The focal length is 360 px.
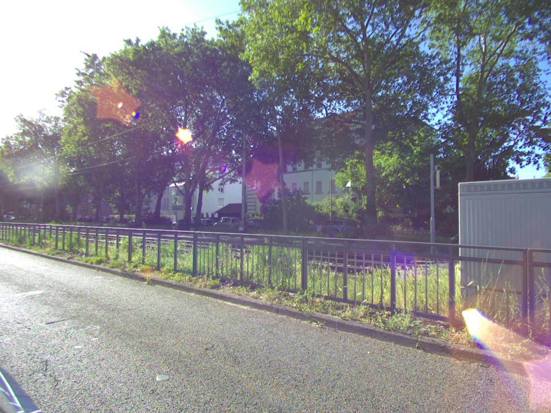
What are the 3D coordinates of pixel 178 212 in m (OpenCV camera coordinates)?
(-19.66, 1.22, 73.65)

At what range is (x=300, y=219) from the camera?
1179 inches

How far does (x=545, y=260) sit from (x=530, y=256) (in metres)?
0.34

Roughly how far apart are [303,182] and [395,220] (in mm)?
14955

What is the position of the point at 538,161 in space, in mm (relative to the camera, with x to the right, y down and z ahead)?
(15499, -2564, 20385)

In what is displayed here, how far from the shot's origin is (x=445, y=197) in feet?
137

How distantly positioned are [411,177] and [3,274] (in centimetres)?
3420

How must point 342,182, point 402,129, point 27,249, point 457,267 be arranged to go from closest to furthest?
point 457,267
point 27,249
point 402,129
point 342,182

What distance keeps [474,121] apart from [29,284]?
2441cm

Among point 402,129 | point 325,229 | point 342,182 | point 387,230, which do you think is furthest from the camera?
point 342,182

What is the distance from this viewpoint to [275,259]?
7.53 meters

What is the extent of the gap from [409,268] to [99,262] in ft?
28.6

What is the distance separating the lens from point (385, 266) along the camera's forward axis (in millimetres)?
10792

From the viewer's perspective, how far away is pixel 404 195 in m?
37.8

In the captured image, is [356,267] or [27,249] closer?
[356,267]

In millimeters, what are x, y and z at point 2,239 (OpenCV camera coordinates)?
(-14063, 1652, 18839)

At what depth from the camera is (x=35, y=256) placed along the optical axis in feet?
41.9

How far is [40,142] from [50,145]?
1.51m

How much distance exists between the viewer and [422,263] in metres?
11.0

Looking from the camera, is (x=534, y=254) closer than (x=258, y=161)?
Yes

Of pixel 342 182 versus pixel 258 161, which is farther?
pixel 342 182

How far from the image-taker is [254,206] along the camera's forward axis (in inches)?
2307

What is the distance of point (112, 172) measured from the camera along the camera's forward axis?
5247 cm
